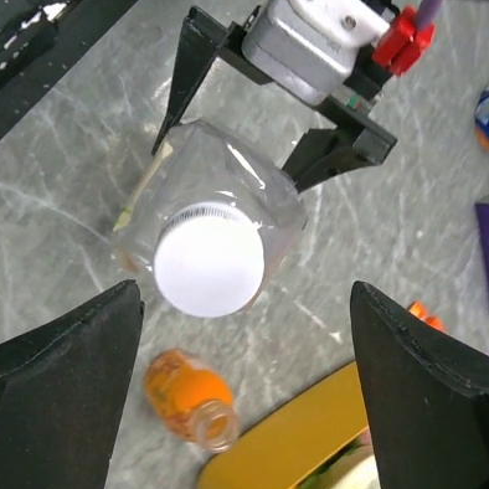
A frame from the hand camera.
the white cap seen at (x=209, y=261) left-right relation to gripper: Left
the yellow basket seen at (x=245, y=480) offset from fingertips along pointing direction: 4 cm
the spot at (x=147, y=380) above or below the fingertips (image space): Below
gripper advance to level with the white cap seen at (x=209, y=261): 2 cm
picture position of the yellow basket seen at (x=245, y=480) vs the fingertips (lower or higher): Lower
